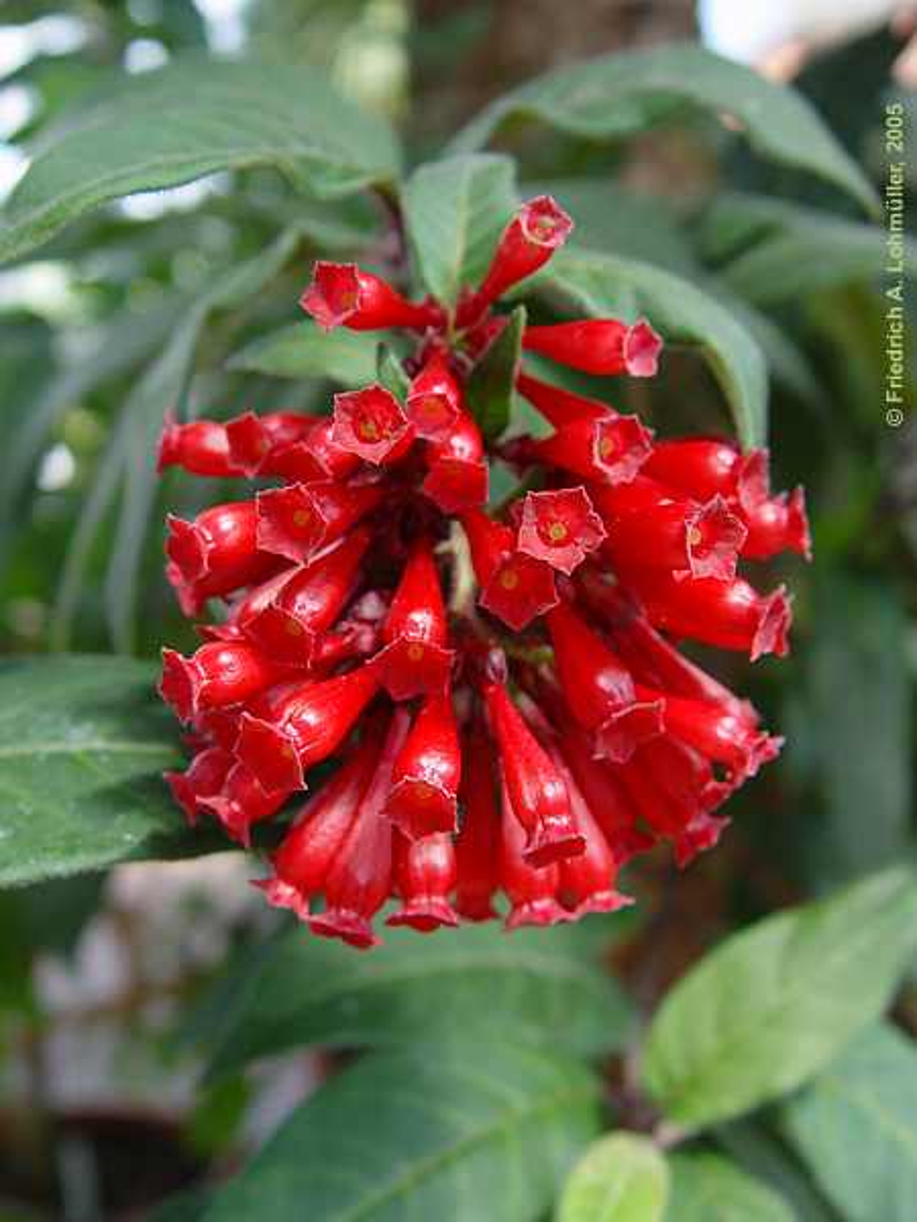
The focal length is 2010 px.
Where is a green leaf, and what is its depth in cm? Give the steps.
Position in the image: (412, 994)
Edge pixels: (204, 1007), (612, 986)
Span in the image = sqrt((612 - 204)^2 + (1007 - 986)^2) = 409 px
Actual span ≈ 5.4 cm
Distance = focal length * actual span / span in the image = 2010 * 5.4 / 409 = 26.5 cm
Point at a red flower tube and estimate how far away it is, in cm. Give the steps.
Position in the image: (363, 856)
Edge pixels: (343, 939), (400, 709)
Span in the image = sqrt((400 - 343)^2 + (939 - 709)^2) = 237 px
Actual span ≈ 2.2 cm
Distance = focal length * actual span / span in the image = 2010 * 2.2 / 237 = 18.7 cm
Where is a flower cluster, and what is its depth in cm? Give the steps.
Position in the image: (471, 626)
Edge pixels: (367, 943), (569, 223)
Span in the image = sqrt((569 - 367)^2 + (943 - 223)^2) = 748 px
Actual span ≈ 6.9 cm
Distance = focal length * actual span / span in the image = 2010 * 6.9 / 748 = 18.5 cm
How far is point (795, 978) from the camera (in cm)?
25.6
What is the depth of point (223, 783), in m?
0.184
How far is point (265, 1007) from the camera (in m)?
0.257
